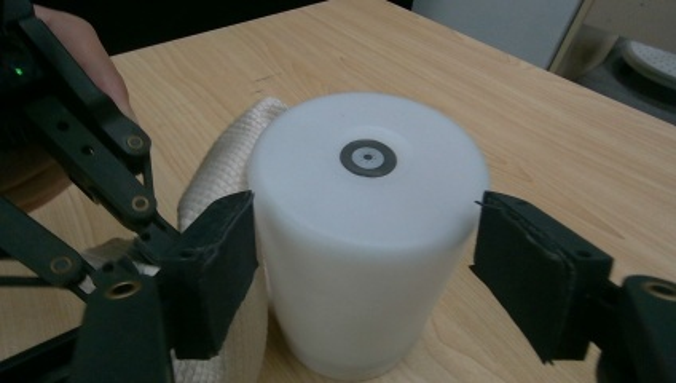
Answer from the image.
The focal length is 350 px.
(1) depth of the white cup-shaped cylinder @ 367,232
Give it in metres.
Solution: It's 0.092 metres away.
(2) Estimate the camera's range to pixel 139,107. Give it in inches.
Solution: About 13.2 inches.
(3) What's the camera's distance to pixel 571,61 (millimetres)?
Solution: Around 1388 millimetres.
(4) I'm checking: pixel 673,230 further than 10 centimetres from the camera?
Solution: Yes.
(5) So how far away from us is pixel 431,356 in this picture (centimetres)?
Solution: 18.6 centimetres or so.
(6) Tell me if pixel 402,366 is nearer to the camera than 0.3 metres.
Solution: Yes.
